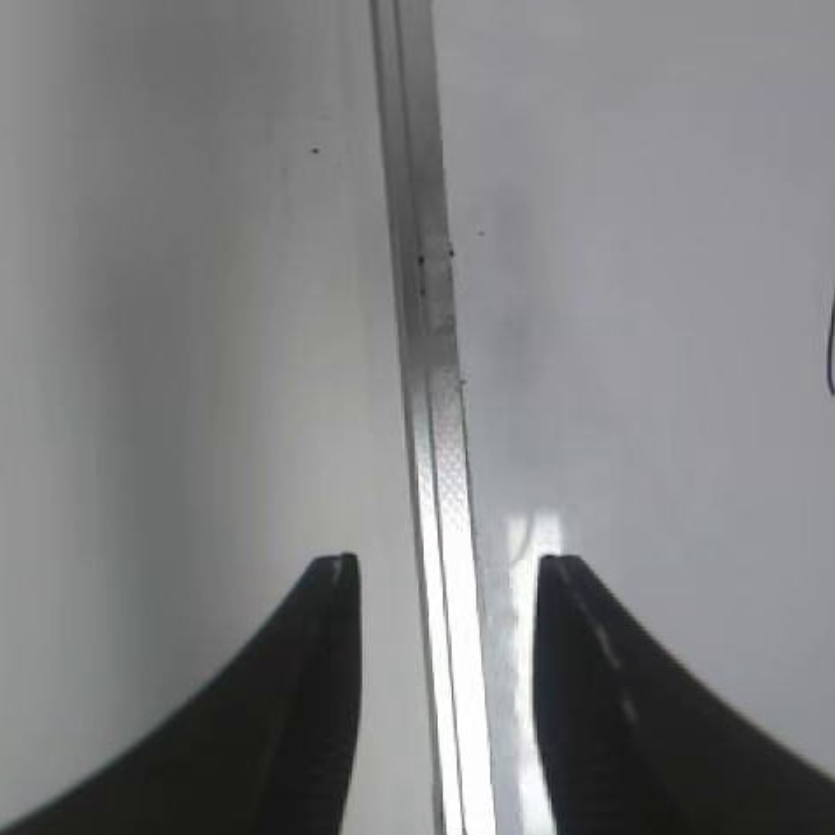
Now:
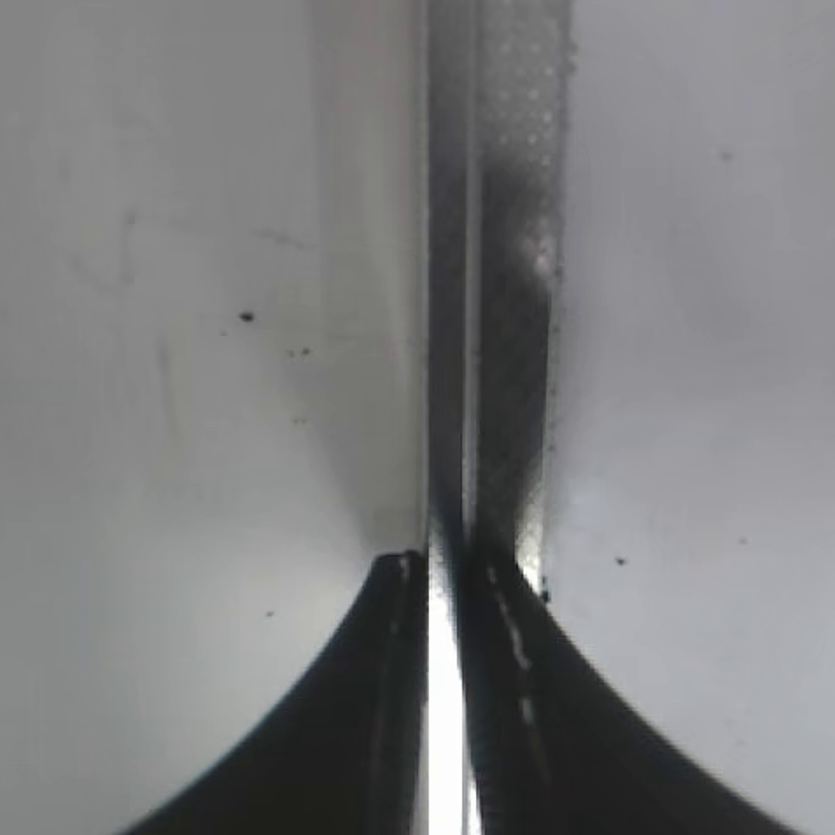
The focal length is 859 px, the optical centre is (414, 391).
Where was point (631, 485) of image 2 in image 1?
[480, 208]
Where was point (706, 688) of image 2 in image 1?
[528, 308]
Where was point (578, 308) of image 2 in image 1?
[449, 133]
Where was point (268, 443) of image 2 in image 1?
[330, 205]
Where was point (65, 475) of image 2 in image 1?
[245, 225]
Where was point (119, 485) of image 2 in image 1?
[268, 229]
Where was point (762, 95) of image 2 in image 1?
[504, 50]
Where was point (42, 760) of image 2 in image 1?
[225, 380]
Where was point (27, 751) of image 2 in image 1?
[218, 375]
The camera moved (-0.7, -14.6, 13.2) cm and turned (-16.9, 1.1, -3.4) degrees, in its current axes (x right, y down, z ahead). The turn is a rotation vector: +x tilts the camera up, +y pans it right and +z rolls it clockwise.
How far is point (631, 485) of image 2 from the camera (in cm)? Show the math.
Same point in image 1: (480, 208)
Lens distortion: small
Without the rotation = (480, 208) rotated by (16.9, -1.1, 3.4) degrees = (490, -79)
Parallax in y = -79 - 485 = -564 px
Pixels from centre = -79 - 391 = -470 px
Depth = (focal length × move down - pixels from centre × move ahead) / parallax = (859 × (-14.6) - (-470) × 13.2) / (-564) = (-12541.4 - (-6204)) / (-564) = -6337.4 / (-564) = 11.2 cm
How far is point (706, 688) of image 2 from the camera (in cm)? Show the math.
Same point in image 1: (528, 308)
Lens distortion: small
Without the rotation = (528, 308) rotated by (16.9, -1.1, 3.4) degrees = (532, 45)
Parallax in y = 45 - 688 = -643 px
Pixels from centre = 45 - 391 = -346 px
Depth = (focal length × move down - pixels from centre × move ahead) / parallax = (859 × (-14.6) - (-346) × 13.2) / (-643) = (-12541.4 - (-4567.2)) / (-643) = -7974.2 / (-643) = 12.4 cm
